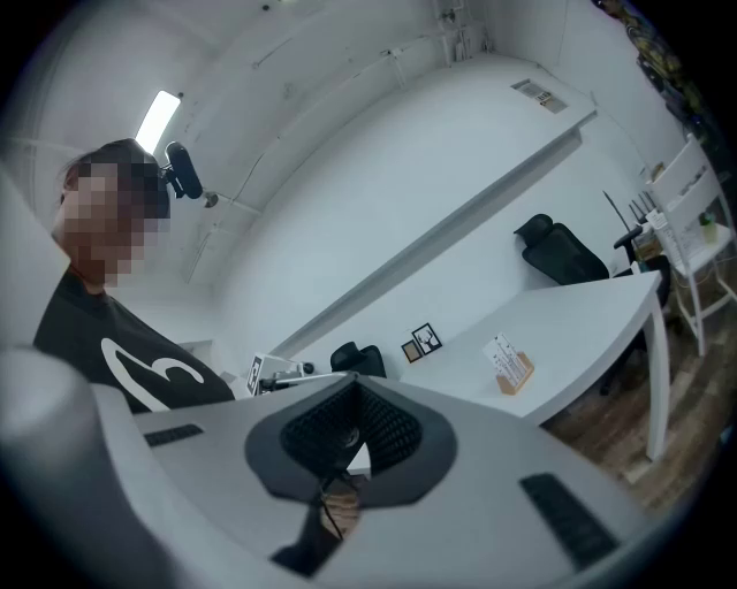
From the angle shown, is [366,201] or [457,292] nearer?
[457,292]

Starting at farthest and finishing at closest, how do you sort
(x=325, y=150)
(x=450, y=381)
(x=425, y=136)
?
(x=325, y=150) → (x=425, y=136) → (x=450, y=381)

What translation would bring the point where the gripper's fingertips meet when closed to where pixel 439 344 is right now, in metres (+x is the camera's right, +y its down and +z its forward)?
(0.534, 0.312, 1.035)

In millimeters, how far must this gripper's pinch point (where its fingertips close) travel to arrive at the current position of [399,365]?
1301

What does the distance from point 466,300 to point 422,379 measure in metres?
0.645

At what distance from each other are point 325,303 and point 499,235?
1.410 metres

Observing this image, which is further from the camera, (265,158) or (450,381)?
(265,158)

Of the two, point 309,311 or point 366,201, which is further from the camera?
point 309,311

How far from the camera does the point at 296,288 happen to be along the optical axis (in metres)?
1.534

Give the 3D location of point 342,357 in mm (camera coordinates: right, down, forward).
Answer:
(-167, 500, 1297)

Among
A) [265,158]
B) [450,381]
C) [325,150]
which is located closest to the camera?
[450,381]

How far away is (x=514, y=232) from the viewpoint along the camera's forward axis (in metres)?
0.917

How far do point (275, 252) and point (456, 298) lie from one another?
171.1 centimetres

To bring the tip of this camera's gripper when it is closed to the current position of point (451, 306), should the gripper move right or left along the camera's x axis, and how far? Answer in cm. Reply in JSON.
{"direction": "right", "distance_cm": 62.2}

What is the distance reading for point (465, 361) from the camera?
65.5 centimetres

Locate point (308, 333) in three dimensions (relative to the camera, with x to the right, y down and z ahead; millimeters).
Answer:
(-542, 390, 1618)

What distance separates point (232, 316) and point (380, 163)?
8.257 feet

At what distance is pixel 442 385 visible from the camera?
0.591 metres

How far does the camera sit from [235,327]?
2.002m

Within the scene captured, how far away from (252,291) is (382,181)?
178.3 centimetres

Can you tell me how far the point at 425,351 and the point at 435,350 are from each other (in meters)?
0.083

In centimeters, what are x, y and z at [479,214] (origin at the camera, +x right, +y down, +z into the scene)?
(83.2, -56.5, 106.2)

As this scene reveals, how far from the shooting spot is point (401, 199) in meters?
1.165

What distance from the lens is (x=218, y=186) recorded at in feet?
4.058

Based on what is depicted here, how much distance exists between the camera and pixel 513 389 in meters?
0.315

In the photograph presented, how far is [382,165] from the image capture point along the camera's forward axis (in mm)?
1221

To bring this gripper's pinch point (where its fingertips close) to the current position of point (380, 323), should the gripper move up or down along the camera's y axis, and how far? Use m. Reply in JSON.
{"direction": "down", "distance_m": 0.191}
